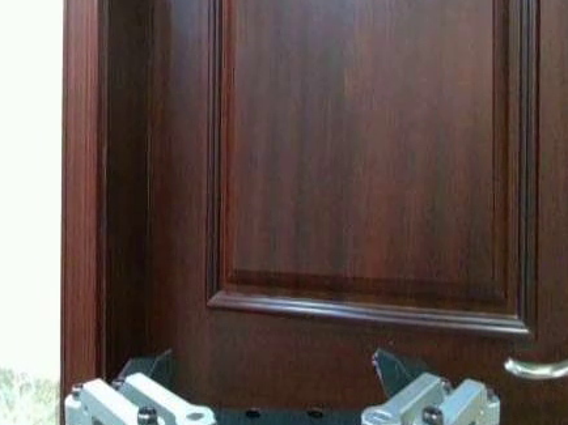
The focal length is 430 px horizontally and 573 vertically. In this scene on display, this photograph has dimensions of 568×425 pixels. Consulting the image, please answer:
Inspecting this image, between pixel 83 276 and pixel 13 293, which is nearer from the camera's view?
pixel 83 276

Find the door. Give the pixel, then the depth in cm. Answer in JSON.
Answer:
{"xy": [368, 109], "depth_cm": 56.5}

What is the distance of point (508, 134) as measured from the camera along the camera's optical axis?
1.668 ft

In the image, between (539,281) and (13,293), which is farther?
(13,293)

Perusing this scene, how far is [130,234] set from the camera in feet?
2.108

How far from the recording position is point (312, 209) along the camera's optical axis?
0.591 metres

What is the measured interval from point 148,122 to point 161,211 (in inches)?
4.40

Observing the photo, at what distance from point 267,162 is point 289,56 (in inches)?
4.57

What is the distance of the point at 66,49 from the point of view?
0.600 meters

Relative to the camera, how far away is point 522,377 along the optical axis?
500mm

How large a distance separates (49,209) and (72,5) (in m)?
0.244

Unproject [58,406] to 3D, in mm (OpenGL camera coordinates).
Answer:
(-337, -216, -602)

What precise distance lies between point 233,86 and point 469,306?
1.280ft

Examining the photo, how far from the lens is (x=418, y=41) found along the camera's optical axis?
544mm

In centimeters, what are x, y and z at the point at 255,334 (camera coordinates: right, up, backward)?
(-4.3, -13.3, -61.6)

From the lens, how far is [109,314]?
604 mm

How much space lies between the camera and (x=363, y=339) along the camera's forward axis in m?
0.564

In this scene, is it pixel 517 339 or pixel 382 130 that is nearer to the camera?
pixel 517 339
